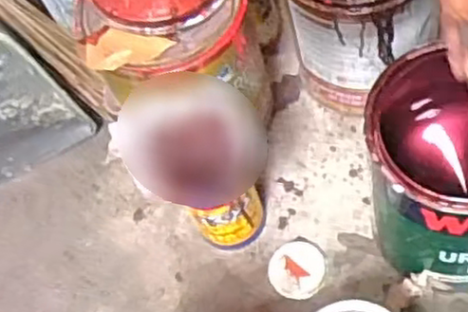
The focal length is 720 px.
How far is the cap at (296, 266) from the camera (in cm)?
73.9
